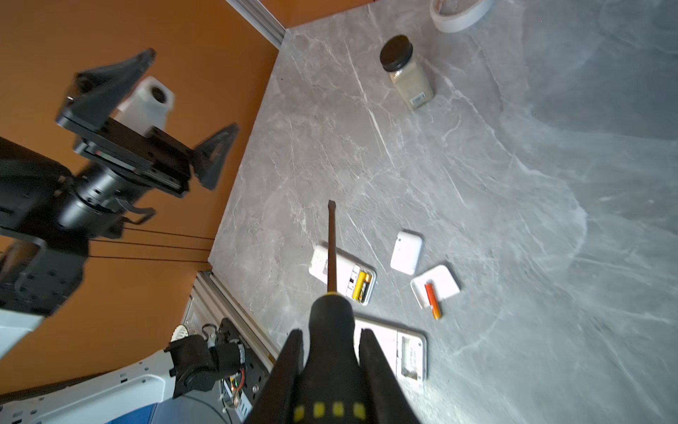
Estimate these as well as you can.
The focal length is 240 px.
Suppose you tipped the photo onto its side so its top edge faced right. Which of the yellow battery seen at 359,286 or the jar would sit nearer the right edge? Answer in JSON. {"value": "the jar"}
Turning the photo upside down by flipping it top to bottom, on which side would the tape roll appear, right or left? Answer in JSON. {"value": "right"}
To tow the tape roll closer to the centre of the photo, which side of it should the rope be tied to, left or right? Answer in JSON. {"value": "left"}
